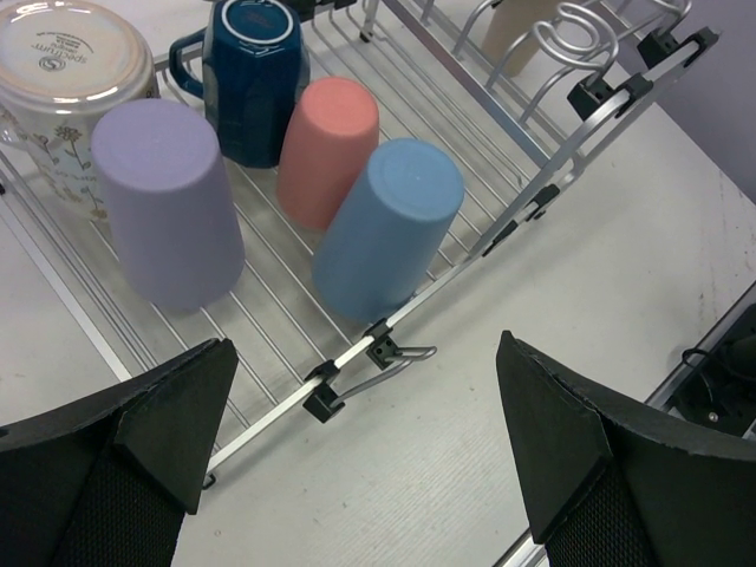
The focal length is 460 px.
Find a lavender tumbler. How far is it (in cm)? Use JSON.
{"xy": [156, 152], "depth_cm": 22.9}
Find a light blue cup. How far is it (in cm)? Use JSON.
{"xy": [392, 221], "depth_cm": 25.9}
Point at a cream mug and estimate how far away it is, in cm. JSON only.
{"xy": [75, 59], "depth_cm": 25.4}
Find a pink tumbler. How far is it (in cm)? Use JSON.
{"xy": [332, 135], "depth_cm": 29.6}
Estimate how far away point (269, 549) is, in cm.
32.7
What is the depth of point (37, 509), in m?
0.066
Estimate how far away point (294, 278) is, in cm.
40.7
